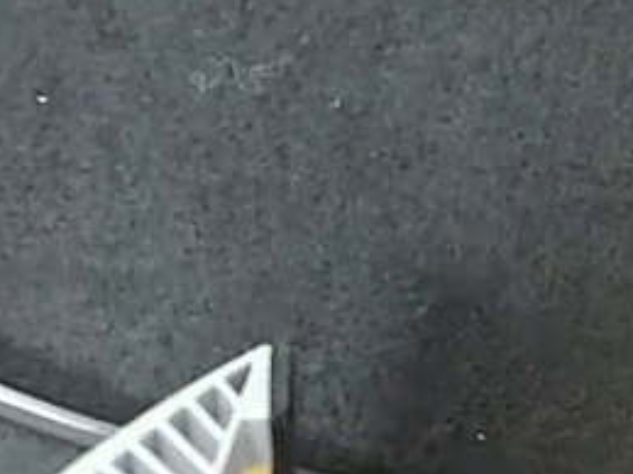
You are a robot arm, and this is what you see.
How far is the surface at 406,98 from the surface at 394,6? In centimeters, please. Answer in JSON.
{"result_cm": 1.3}
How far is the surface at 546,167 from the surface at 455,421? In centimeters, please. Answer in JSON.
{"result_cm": 3.5}
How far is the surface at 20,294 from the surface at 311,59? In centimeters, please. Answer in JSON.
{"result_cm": 5.0}
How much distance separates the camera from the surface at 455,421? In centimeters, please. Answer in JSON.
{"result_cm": 14.4}
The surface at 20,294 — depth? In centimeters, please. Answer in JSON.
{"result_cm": 14.9}
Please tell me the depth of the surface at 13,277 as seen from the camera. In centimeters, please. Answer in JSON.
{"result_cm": 14.9}
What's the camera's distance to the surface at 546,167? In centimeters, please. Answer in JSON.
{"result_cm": 14.5}
